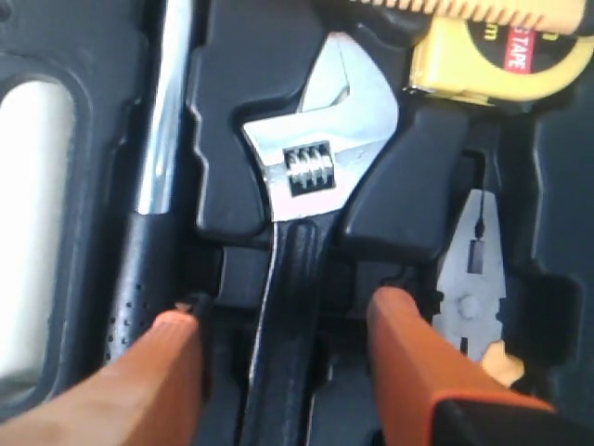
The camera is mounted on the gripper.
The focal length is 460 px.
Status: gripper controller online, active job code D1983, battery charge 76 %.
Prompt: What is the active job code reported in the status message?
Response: The active job code is D1983.

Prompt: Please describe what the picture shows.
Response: The picture shows a black moulded tool case holding several hand tools, including an adjustable wrench, pliers and a tape measure, with orange gripper fingers extending into view from below.

Prompt: Measure how far the black grip located at (141, 265) and the adjustable wrench located at (320, 158) are from each other. Give it in cm. Number only.
Response: 5.1

Prompt: Quick one: depth of the black grip located at (141, 265) (cm)? Number only.
Response: 11.1

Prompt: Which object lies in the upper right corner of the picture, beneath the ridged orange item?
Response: It is a yellow tape measure.

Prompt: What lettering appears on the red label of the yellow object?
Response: The visible lettering on the red label includes the word "TAPE".

